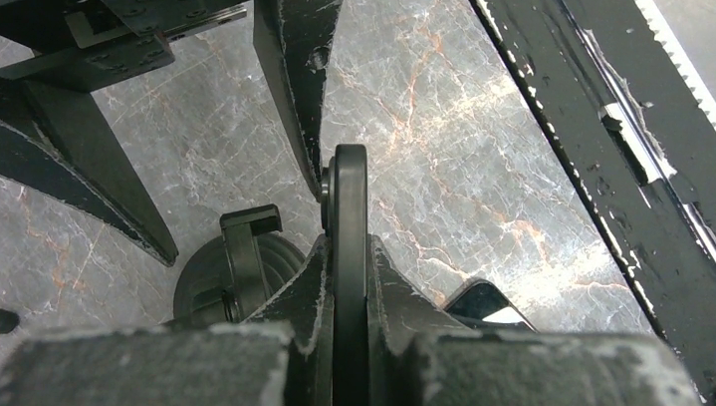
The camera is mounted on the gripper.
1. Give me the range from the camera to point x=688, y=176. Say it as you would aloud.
three hundred thirty-one millimetres
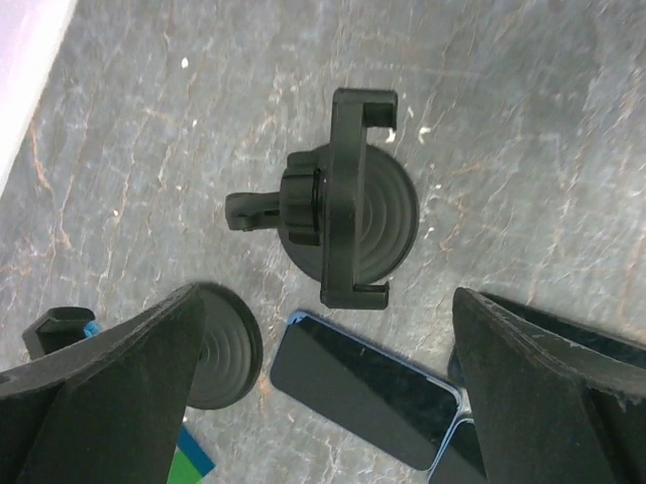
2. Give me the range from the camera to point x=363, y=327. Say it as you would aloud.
three hundred forty-two millimetres
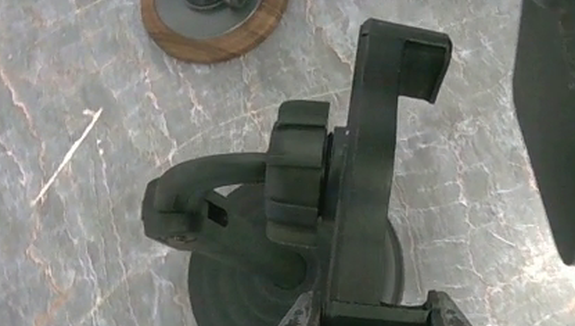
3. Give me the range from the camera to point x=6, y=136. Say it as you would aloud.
four hundred five millimetres
